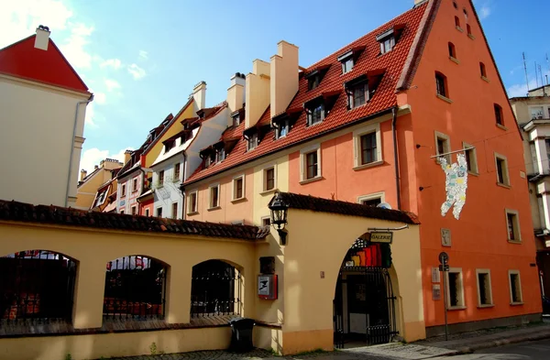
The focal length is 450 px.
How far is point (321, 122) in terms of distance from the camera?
70.6 ft

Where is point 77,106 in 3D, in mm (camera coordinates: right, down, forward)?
(-9980, -3705, 22984)

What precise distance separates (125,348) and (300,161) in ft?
43.4

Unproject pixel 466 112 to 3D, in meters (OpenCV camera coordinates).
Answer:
(8.60, -3.05, 20.47)

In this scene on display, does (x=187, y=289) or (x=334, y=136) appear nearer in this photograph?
(x=187, y=289)

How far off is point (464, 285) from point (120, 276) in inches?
508

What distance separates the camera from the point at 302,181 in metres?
21.4

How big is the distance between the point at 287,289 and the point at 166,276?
312 cm

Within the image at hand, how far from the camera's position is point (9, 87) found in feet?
69.6

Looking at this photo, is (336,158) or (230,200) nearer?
(336,158)

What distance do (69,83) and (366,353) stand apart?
19103 mm

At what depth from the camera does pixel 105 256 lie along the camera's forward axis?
34.7 ft

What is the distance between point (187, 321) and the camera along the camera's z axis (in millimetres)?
11617

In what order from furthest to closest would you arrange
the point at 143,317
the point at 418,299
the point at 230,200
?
the point at 230,200 > the point at 418,299 > the point at 143,317

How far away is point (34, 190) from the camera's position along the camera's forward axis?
20875mm

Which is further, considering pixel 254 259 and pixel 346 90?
pixel 346 90

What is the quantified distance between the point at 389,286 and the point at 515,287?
31.6 feet

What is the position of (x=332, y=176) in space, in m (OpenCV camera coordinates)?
(2.52, -0.16, 19.98)

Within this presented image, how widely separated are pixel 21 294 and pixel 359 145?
1364 centimetres

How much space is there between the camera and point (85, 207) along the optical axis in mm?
53281

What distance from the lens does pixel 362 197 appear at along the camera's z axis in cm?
1838

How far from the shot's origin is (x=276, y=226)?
39.9 ft

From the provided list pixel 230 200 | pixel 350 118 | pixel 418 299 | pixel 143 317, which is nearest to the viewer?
pixel 143 317
